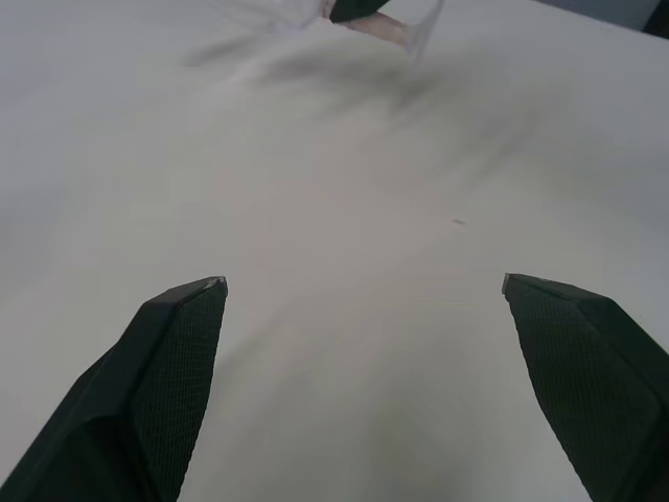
Operator: If you measured from the camera, how much farther would the point at 512,145 be than the point at 195,423?
Robot: approximately 0.225 metres
Operator: For this image, determine the depth of the point at 198,395.
Robot: approximately 0.080 metres
Operator: The point at 205,299 farther than the point at 632,377 by?
Robot: approximately 0.028 metres
Operator: How far away does the point at 591,460 sit from the point where this was shot?
Robot: approximately 0.070 metres
Operator: How far is the point at 206,398 from where the picture was taken?
Robot: approximately 0.085 metres
